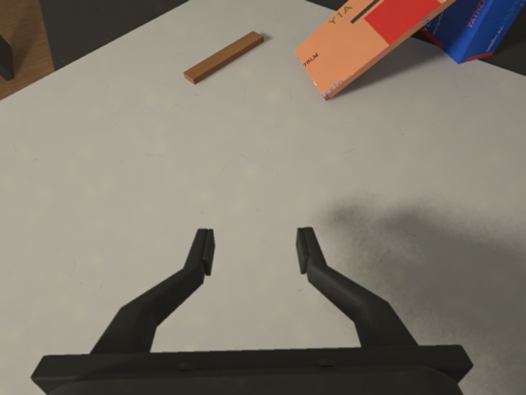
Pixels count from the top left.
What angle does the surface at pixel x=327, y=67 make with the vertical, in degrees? 56
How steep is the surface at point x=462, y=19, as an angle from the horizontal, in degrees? 90
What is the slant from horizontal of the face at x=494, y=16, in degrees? 90
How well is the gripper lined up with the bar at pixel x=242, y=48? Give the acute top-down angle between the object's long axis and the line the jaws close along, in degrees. 43
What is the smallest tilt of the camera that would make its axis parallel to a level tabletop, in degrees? 58
